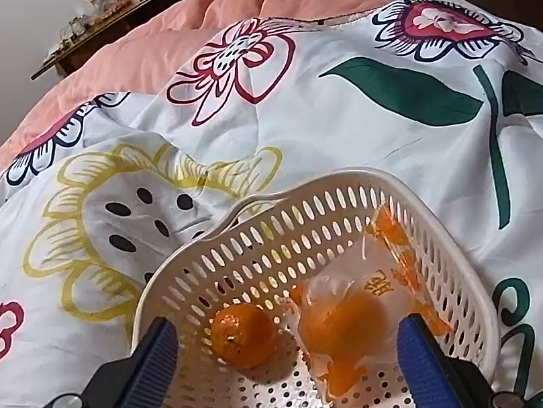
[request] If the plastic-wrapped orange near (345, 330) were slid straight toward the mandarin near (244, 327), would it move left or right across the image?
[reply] left
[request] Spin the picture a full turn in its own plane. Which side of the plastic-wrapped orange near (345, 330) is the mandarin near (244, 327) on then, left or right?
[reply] left
